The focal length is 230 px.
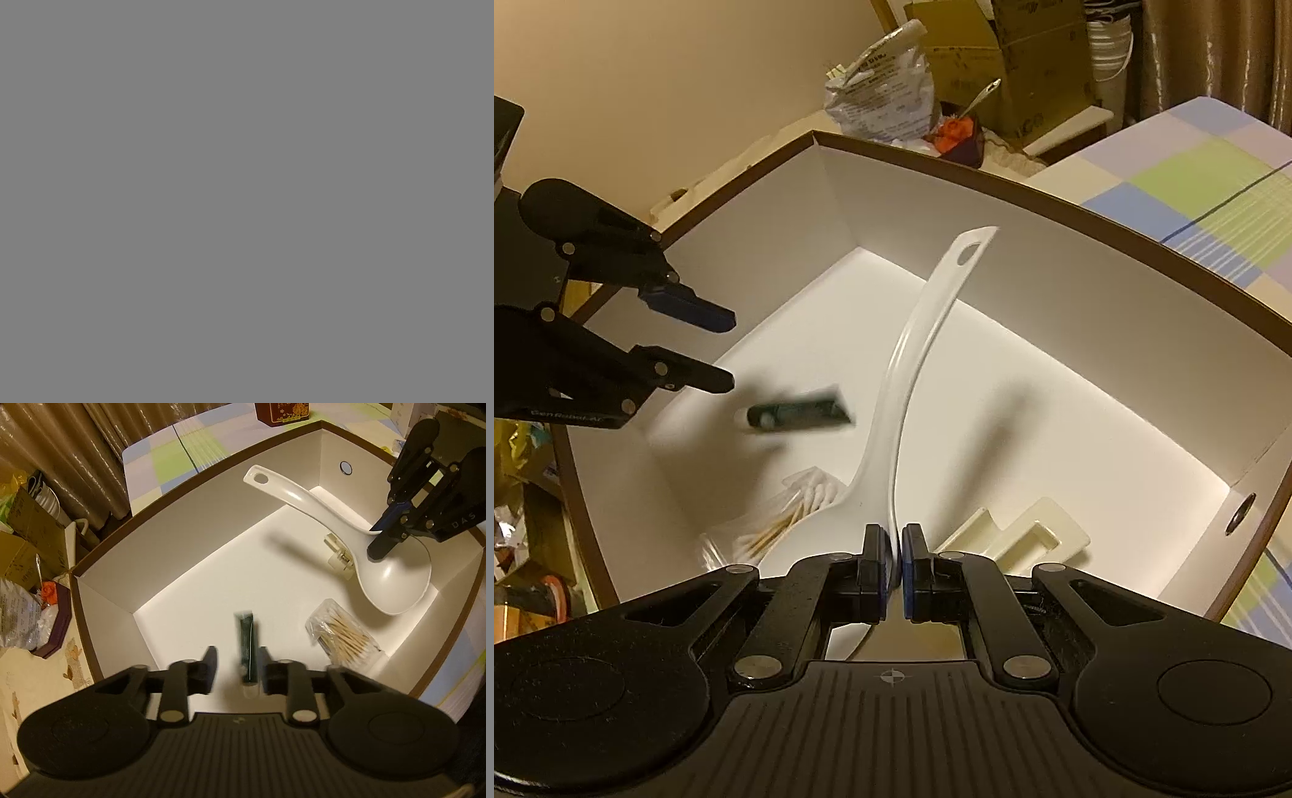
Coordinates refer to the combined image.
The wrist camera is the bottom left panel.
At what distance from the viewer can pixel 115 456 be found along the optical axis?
1072mm

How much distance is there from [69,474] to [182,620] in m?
1.500

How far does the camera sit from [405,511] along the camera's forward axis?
0.134 metres

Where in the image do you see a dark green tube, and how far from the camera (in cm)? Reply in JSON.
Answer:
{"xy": [248, 645], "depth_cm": 23.7}

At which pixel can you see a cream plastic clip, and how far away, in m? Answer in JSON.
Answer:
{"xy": [337, 552], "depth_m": 0.256}

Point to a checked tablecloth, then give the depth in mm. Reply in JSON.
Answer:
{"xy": [169, 451], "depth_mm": 421}

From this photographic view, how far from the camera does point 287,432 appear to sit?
0.203 m

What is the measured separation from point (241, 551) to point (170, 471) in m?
0.254

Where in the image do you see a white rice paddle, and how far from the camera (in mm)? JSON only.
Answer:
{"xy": [391, 576], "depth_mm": 176}

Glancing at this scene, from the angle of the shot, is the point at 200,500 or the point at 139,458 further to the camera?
the point at 139,458

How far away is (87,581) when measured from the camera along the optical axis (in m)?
0.197

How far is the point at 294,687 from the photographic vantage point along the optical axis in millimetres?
78

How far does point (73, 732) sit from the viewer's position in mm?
41

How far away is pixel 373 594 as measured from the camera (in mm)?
174

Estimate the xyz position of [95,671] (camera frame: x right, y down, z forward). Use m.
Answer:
(-0.106, 0.055, 0.138)

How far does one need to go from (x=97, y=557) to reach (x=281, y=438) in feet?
0.771

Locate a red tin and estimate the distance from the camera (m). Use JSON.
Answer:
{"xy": [282, 413], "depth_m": 0.370}

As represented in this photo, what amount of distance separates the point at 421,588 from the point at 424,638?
4.6 centimetres

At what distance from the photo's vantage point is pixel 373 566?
178mm

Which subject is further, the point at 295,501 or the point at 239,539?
the point at 239,539

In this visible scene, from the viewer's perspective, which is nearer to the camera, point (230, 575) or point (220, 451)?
point (230, 575)

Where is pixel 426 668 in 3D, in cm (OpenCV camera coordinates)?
(12.4, 4.7, 10.6)
